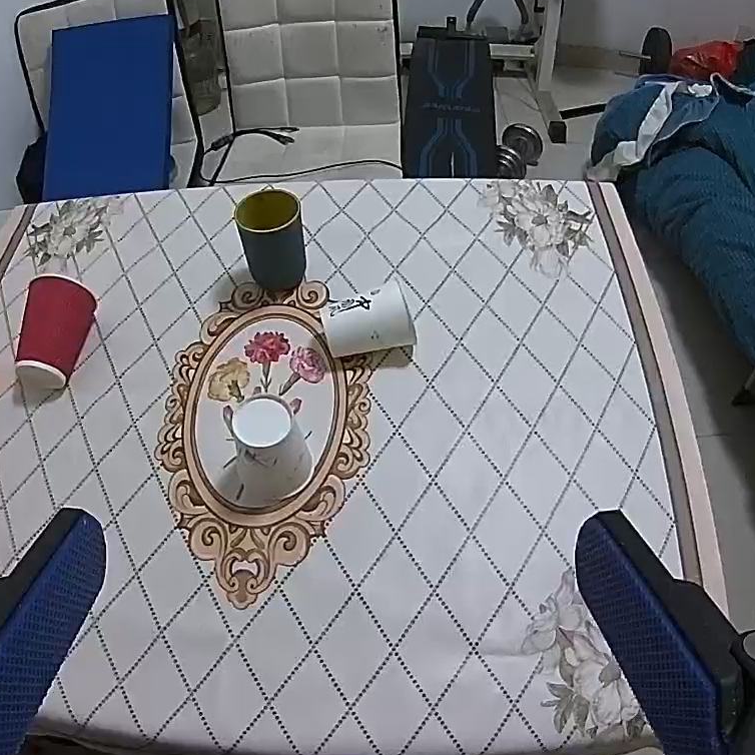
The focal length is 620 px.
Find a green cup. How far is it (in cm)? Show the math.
Position in the image: (267, 216)
Edge pixels: (265, 189), (277, 292)
Size in pixels = sqrt((277 - 265)**2 + (292 - 189)**2) = 104 px
Actual size ~ 12.2 cm
Distance = focal length * actual size / size in pixels = 620 * 12.2 / 104 = 72.7 cm
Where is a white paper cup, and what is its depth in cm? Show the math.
Position in the image: (372, 320)
Edge pixels: (326, 337), (409, 310)
Size in pixels = sqrt((409 - 326)**2 + (337 - 310)**2) = 87 px
Actual size ~ 9.0 cm
Distance = focal length * actual size / size in pixels = 620 * 9.0 / 87 = 64.1 cm
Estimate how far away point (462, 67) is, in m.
2.049
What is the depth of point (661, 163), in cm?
156.5
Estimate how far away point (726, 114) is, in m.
1.463
